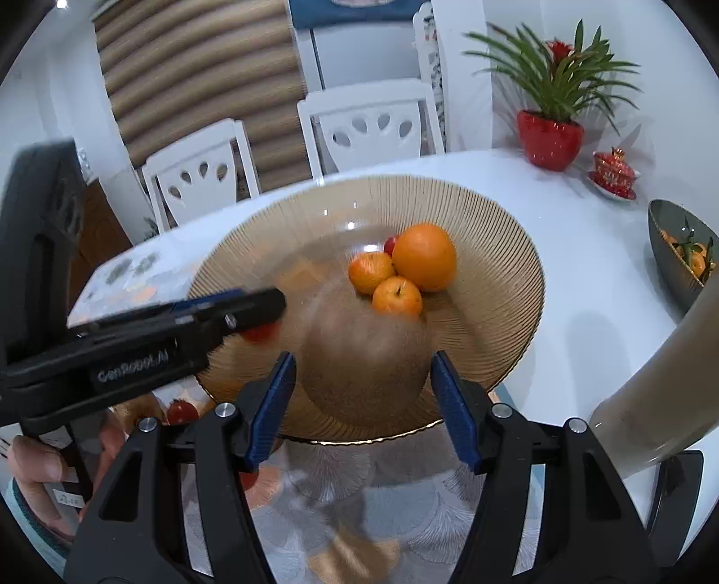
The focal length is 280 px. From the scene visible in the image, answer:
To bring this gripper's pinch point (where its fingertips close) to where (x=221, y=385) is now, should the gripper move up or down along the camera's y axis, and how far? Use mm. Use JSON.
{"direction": "down", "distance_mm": 24}

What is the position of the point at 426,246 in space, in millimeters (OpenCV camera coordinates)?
(51, -32, 209)

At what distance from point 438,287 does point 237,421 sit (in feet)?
0.612

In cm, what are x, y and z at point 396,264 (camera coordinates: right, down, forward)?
(3.0, -1.9, 22.9)

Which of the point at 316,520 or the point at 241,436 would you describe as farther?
the point at 316,520

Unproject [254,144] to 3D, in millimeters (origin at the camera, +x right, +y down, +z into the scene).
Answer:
(-648, -884, 1462)

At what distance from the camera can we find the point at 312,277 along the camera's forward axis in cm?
28.2

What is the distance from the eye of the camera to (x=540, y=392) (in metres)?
0.172

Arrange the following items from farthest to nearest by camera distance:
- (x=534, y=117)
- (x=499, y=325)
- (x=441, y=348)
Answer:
(x=534, y=117) → (x=441, y=348) → (x=499, y=325)

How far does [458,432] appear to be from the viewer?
7.6 cm

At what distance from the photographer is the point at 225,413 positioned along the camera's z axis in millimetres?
68

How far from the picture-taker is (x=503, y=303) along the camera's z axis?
0.595ft

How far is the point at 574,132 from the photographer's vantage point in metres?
0.345

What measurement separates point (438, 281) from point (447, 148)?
0.698 m

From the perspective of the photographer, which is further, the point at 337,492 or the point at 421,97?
the point at 421,97

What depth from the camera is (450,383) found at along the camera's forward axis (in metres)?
0.090

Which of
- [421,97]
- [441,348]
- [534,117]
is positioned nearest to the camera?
[441,348]

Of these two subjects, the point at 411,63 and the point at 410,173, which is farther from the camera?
the point at 411,63

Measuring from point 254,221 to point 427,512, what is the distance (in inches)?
11.40

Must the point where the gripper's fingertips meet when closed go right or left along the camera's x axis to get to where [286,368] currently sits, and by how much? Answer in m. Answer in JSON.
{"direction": "left", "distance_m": 0.030}

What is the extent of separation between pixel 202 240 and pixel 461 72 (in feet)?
2.345

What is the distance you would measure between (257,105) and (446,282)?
1669mm

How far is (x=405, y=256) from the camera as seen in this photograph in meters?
0.218

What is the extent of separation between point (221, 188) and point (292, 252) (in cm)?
55.7

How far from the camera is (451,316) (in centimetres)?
22.3

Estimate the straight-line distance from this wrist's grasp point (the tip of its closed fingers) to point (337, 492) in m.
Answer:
0.096

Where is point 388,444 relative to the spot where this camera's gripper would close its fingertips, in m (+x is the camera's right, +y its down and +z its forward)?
(0.018, 0.066, 0.032)
